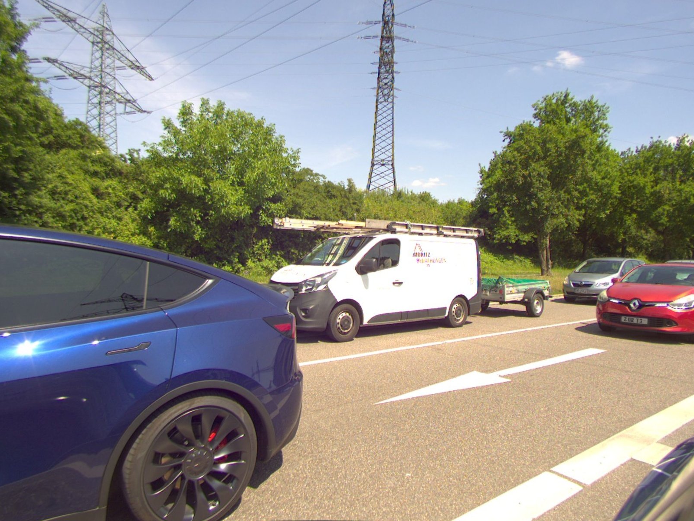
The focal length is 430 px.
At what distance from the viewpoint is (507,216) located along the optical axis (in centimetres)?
3573

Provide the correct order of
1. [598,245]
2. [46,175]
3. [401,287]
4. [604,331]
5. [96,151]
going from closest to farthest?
[401,287]
[604,331]
[46,175]
[96,151]
[598,245]

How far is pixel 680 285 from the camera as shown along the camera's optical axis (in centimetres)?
861

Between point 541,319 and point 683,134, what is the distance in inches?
1337

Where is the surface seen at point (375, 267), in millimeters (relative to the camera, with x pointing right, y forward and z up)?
(489, 7640, -109)

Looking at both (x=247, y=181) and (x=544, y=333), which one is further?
(x=247, y=181)

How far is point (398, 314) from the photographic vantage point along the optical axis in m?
8.25

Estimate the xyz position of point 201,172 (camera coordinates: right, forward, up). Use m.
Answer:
(-6.71, 19.46, 3.93)

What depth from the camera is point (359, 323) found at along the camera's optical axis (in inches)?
303

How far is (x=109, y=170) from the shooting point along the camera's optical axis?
67.1 feet

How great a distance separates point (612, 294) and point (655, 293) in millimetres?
741

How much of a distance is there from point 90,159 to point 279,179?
898 cm

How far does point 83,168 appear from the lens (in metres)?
18.8

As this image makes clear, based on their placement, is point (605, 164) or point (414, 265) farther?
point (605, 164)

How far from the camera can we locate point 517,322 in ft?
33.0

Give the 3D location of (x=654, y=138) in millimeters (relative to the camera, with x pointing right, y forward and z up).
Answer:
(23476, 34509, 8999)

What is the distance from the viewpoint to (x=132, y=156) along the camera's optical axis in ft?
66.9

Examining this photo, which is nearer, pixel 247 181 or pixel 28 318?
pixel 28 318

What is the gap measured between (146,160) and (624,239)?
2119 inches

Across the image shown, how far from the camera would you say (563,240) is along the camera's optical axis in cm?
4406

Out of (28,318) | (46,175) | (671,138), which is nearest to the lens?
(28,318)

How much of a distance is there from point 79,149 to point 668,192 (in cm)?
3714

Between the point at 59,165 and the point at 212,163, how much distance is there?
6783 mm
